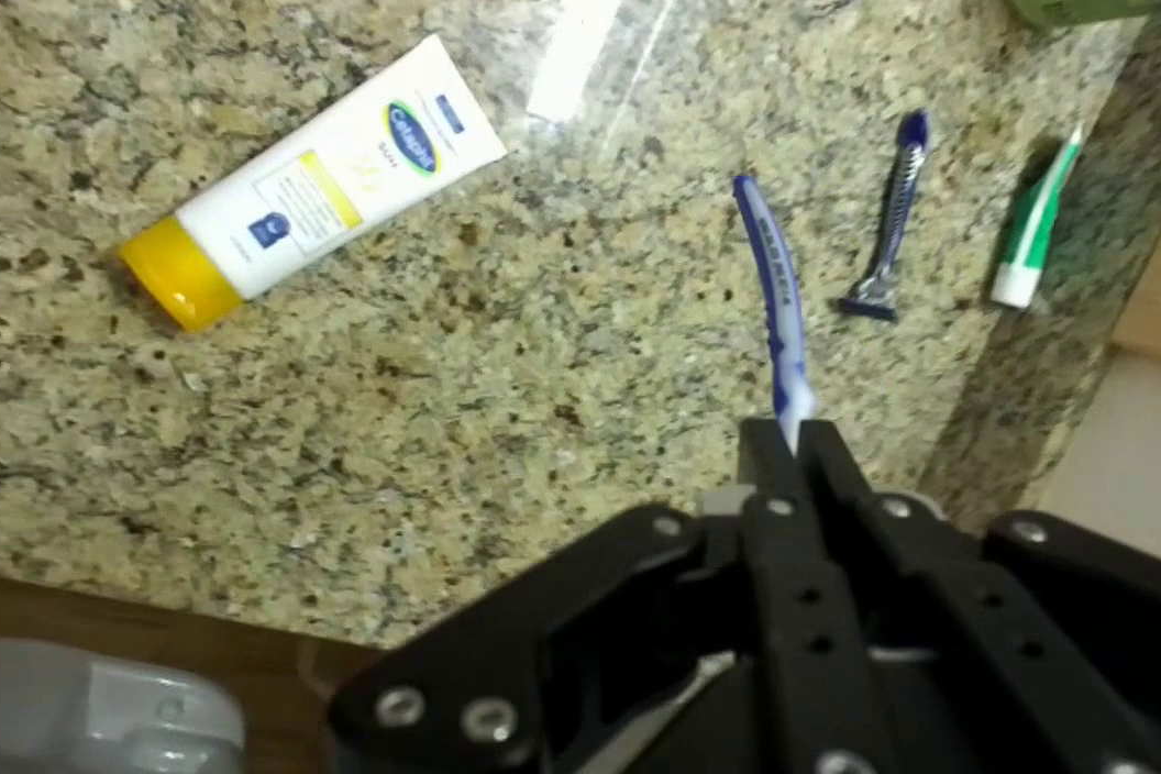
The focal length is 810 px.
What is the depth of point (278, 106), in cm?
35.4
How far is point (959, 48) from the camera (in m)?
0.482
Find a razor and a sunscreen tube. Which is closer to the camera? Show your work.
Razor: pixel (896, 220), depth ≈ 48.7 cm
Sunscreen tube: pixel (311, 191), depth ≈ 34.6 cm
Comparison: 34.6 < 48.7
Closer: sunscreen tube
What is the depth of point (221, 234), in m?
0.332
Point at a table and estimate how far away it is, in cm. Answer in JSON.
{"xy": [389, 478], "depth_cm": 42.0}
